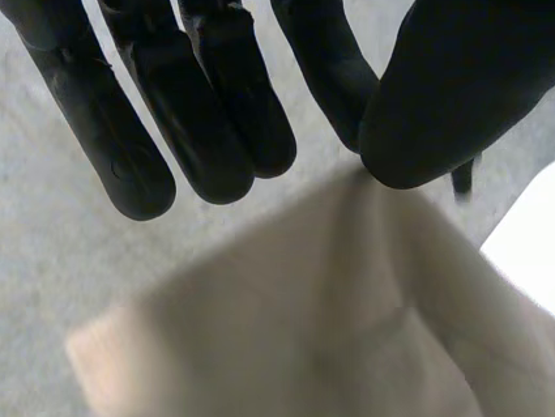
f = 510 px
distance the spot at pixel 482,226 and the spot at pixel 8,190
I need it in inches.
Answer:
28.9 in
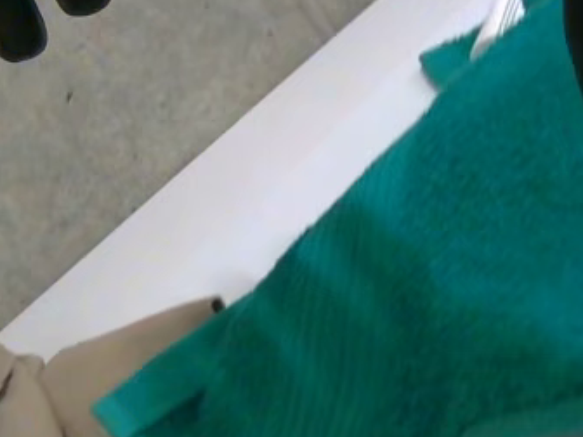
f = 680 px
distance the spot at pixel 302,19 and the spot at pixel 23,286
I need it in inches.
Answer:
12.4 in
